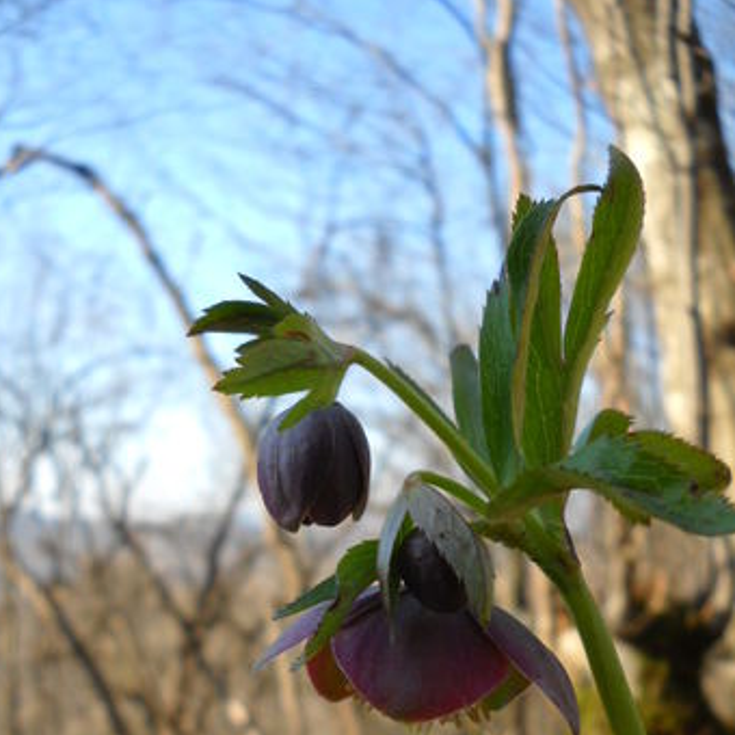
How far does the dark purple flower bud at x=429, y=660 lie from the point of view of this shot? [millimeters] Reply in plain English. Depth: 286 mm.
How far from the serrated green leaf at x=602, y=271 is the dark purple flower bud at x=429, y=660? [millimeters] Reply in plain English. Around 77 mm.
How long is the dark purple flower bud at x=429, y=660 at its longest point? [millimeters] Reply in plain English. Best guess, 51 mm.
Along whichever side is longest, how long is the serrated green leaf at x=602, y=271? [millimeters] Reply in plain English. That's around 51 mm.
